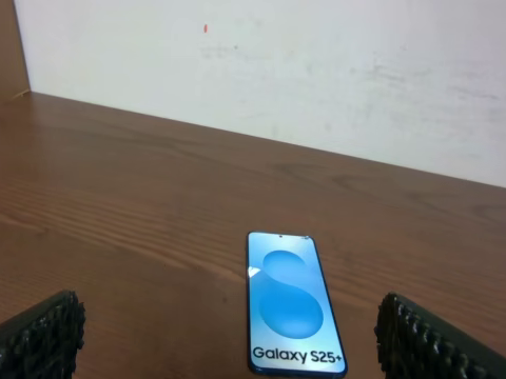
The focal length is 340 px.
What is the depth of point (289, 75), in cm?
55.7
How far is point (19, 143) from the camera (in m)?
0.495
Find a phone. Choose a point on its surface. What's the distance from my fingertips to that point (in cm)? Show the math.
Where the fingertips would meet: at (229, 311), depth ≈ 9.5 cm
Phone: at (295, 347), depth ≈ 26.3 cm
Ahead = object depth - fingertip depth = 26.3 - 9.5 = 16.8 cm
Right of the fingertips ≈ 4.9 cm
Down from the fingertips ≈ 8.8 cm
Straight-line distance = √(ahead² + right² + down²) = √(16.8² + 4.9² + 8.8²) = 19.6 cm
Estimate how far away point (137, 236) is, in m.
0.360
